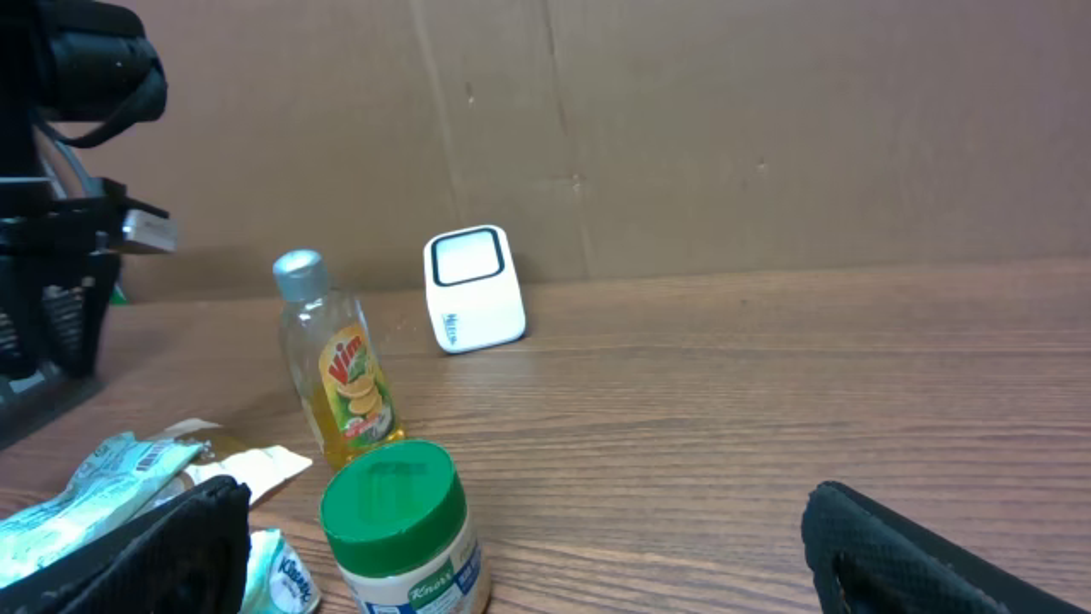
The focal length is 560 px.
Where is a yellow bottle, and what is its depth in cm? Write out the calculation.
Position in the image: (338, 377)
Endpoints: (290, 368), (369, 341)
Apparent size = sqrt((369 - 290)^2 + (368 - 341)^2) = 83 px
Actual size: about 5.5 cm
Distance from the camera = focal length * actual size / apparent size = 560 * 5.5 / 83 = 37.1 cm
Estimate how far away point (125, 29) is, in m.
0.338
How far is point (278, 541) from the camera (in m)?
0.289
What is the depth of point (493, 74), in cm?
58.0
